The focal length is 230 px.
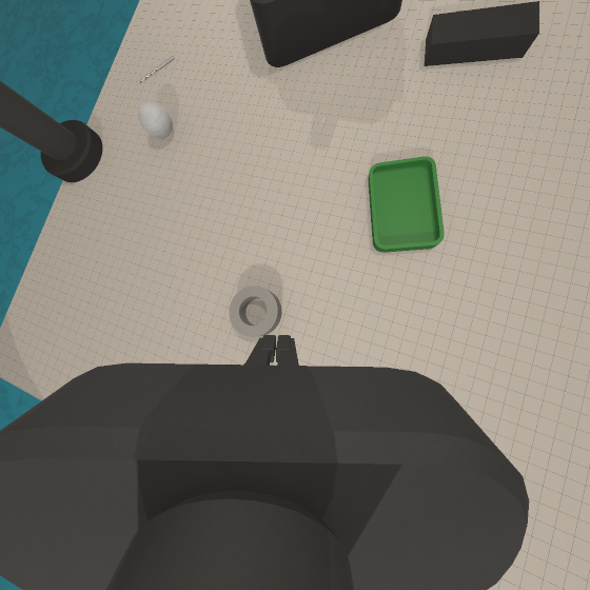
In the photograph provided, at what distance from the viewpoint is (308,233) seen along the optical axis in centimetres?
26.9

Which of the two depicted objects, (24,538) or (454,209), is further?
(454,209)

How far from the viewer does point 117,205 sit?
327 millimetres

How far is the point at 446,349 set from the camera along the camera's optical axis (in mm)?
226

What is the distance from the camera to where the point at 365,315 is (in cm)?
24.5

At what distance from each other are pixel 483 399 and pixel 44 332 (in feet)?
1.771

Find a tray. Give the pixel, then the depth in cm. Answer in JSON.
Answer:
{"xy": [405, 204], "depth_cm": 25.0}

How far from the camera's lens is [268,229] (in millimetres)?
279

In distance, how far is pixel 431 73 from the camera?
0.268m

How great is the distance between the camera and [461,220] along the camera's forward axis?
240mm

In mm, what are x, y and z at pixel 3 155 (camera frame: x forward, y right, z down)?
(1378, -1759, -843)

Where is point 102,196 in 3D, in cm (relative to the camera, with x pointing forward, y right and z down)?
(33.4, -28.2, -14.4)

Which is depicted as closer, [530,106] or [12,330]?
[530,106]

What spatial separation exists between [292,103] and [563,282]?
35.9 centimetres

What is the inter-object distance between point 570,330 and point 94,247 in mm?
560

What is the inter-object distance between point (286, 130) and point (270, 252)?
163 mm

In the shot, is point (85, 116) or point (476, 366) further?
point (85, 116)

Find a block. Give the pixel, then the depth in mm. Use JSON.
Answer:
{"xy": [482, 34], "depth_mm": 241}

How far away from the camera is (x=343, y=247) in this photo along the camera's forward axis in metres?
0.259

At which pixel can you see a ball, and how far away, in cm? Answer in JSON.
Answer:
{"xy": [155, 120], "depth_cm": 29.4}
